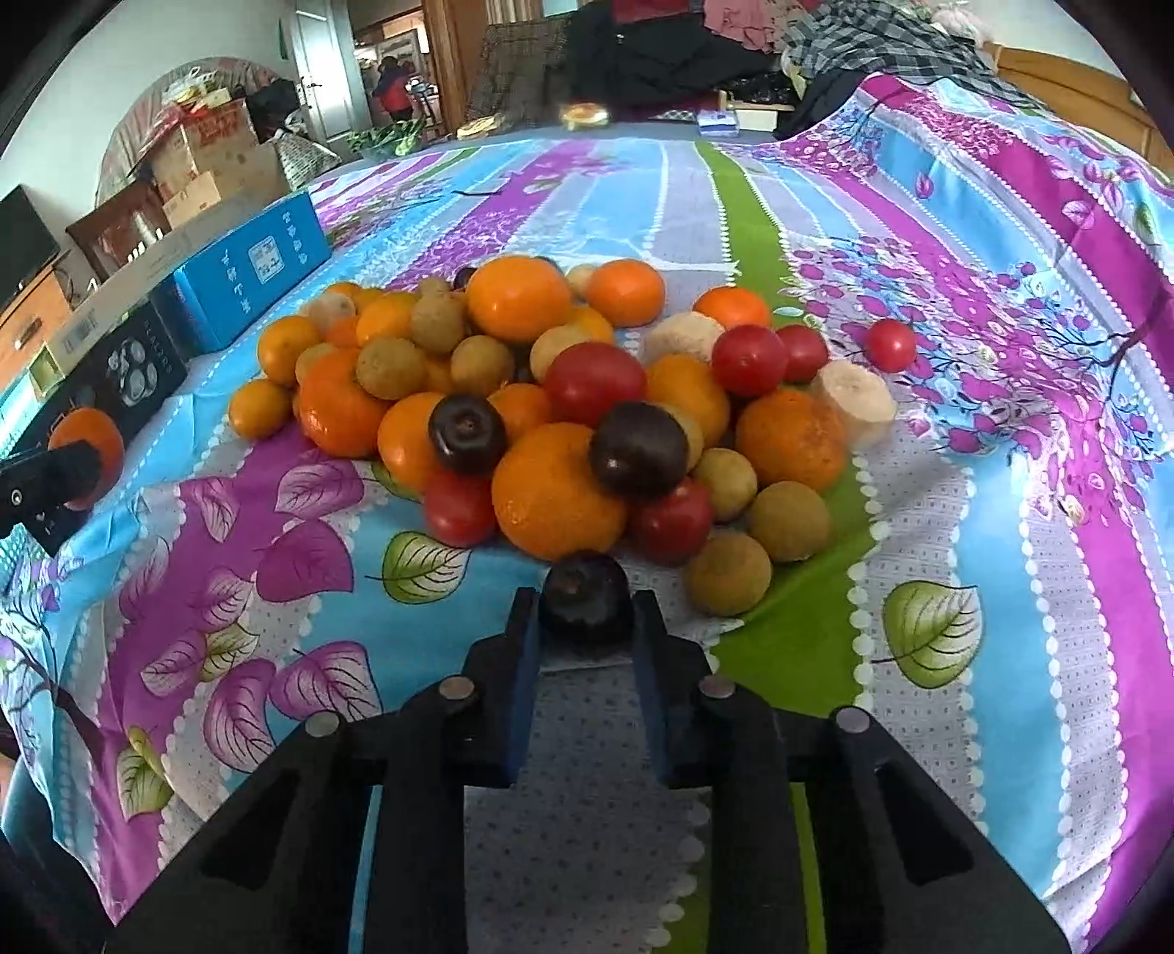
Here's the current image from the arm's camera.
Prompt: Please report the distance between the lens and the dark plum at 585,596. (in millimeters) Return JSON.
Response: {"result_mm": 111}

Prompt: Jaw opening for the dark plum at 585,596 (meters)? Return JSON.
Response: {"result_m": 0.023}

